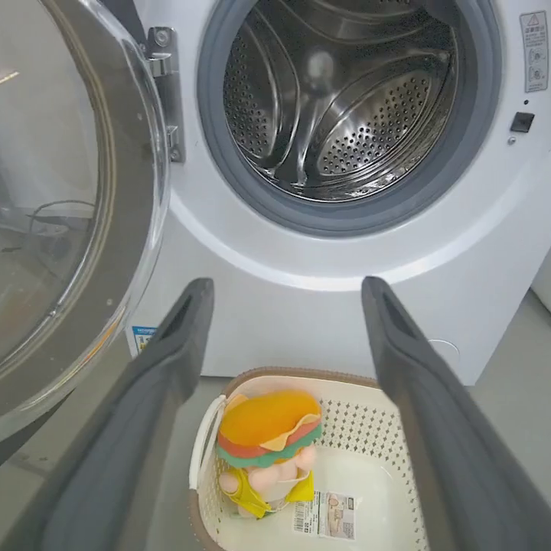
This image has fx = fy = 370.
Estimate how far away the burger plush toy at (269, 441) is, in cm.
47.0
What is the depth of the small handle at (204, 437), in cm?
40.6
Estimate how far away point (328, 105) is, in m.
0.756
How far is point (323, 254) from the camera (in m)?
0.522
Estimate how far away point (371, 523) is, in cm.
48.8
